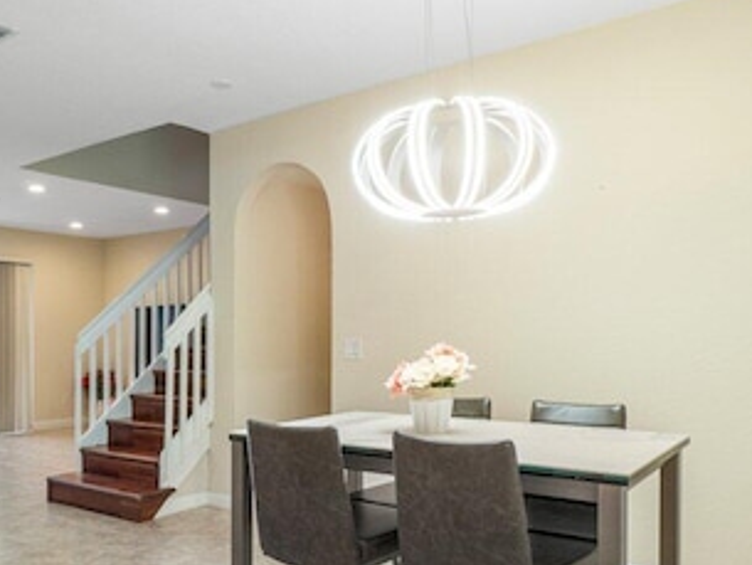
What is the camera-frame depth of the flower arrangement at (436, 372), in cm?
234.0
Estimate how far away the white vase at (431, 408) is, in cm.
235.4
